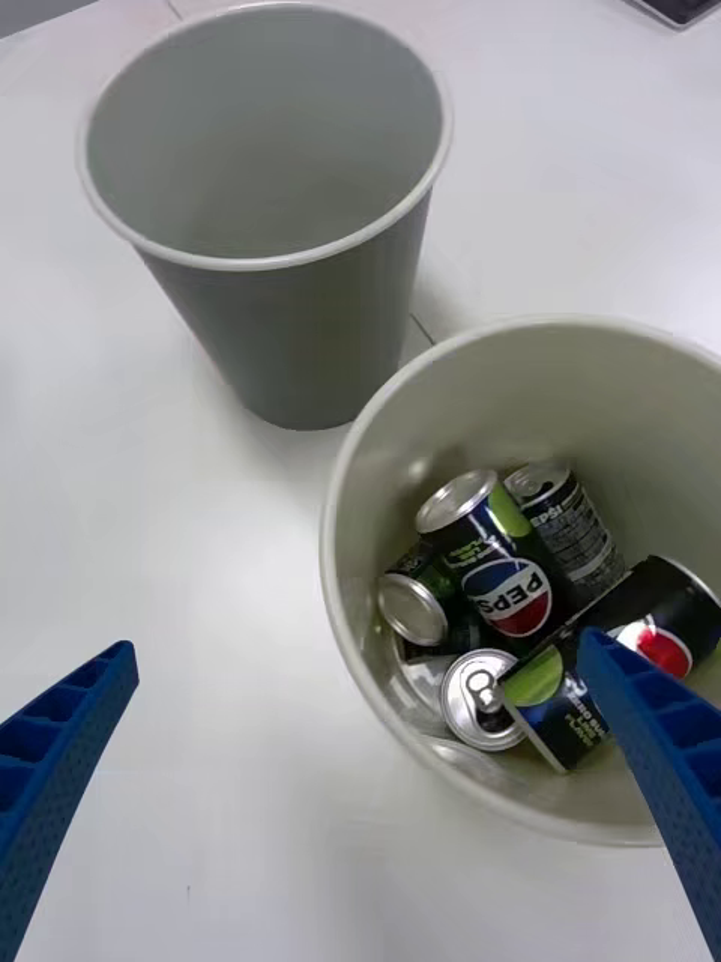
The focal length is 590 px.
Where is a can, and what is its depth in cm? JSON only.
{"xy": [472, 702], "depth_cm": 31.9}
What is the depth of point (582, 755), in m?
0.261
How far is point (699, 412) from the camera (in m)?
0.276
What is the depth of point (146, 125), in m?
0.361
